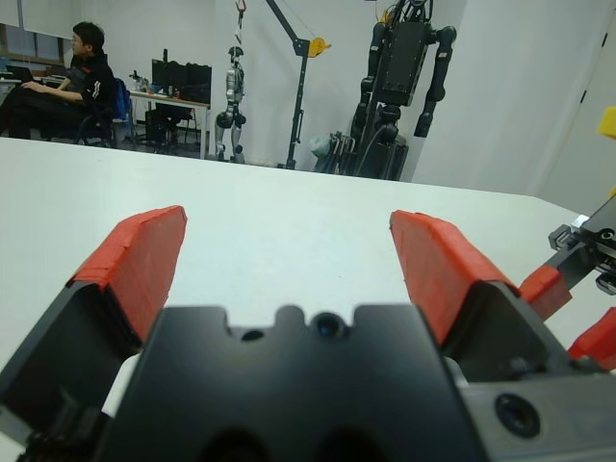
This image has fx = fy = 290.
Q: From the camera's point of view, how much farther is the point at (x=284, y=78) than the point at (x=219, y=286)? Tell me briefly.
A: 11.3 feet.
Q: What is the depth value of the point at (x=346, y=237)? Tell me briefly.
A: Maybe 1.2 feet.
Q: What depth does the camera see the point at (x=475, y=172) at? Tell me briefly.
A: Estimated at 11.2 feet.
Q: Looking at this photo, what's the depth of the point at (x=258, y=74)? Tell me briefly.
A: About 12.0 feet.
